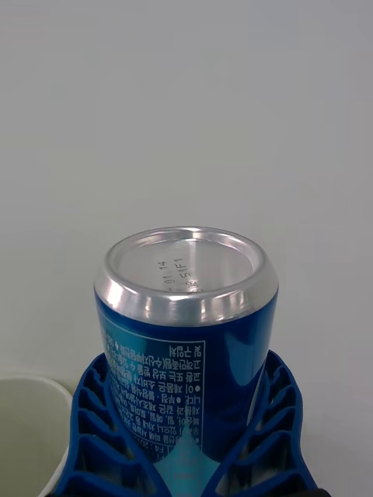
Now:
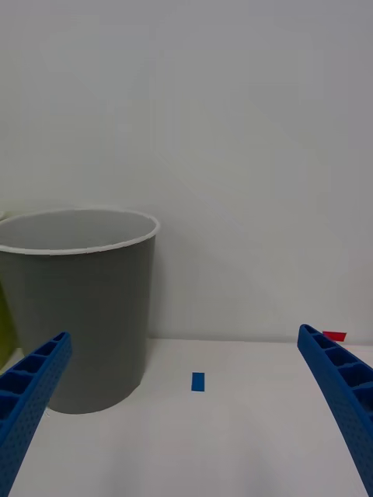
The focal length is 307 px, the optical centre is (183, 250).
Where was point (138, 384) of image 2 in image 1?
out of view
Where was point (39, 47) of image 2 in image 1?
[120, 197]
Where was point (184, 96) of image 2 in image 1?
[356, 263]
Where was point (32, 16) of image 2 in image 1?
[110, 157]
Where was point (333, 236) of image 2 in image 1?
out of view
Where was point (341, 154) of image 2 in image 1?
out of view
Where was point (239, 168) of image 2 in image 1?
out of view
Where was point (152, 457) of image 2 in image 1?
out of view
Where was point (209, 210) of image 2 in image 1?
out of view
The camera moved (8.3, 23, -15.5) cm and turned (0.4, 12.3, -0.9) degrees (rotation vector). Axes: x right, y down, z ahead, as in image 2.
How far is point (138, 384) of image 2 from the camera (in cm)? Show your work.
In image 1: out of view, so can't triangulate
Estimated depth ≈ 43.2 cm
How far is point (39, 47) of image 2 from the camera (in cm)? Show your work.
In image 1: (120, 197)
Lens distortion: too large to triangulate
Estimated depth ≈ 41.3 cm
